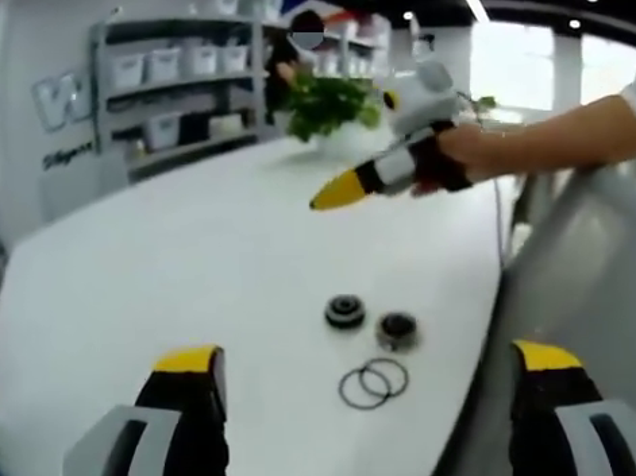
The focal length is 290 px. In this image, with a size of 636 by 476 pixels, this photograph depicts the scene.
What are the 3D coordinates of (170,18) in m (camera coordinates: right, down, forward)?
(-1.205, -1.593, 1.483)

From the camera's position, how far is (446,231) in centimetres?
45.6

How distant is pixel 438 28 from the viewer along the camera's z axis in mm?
3961

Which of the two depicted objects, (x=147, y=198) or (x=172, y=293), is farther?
(x=147, y=198)

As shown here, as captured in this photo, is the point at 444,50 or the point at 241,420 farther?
the point at 444,50

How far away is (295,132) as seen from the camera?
3.079 ft

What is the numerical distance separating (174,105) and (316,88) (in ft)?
6.94

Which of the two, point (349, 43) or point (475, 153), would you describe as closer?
point (475, 153)

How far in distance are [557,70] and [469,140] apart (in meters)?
5.38

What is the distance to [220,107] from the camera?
2659 millimetres

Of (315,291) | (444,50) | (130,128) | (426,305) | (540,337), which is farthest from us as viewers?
(444,50)

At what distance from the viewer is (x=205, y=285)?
1.277ft

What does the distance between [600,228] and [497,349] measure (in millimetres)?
170

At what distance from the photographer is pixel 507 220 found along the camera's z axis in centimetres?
46.5

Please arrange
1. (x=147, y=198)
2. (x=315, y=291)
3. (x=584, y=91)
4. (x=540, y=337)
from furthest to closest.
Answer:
(x=584, y=91)
(x=147, y=198)
(x=315, y=291)
(x=540, y=337)

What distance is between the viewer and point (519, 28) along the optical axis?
3032 millimetres

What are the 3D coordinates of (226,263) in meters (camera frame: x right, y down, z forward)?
(-0.145, 0.041, 0.436)

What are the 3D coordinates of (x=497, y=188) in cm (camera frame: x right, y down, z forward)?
(45.0, -12.2, 61.4)

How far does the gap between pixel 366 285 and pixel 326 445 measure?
0.697ft

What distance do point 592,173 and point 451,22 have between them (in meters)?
5.63

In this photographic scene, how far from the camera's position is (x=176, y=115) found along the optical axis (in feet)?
6.75

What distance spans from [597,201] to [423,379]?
26.6 centimetres

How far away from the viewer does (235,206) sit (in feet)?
2.11
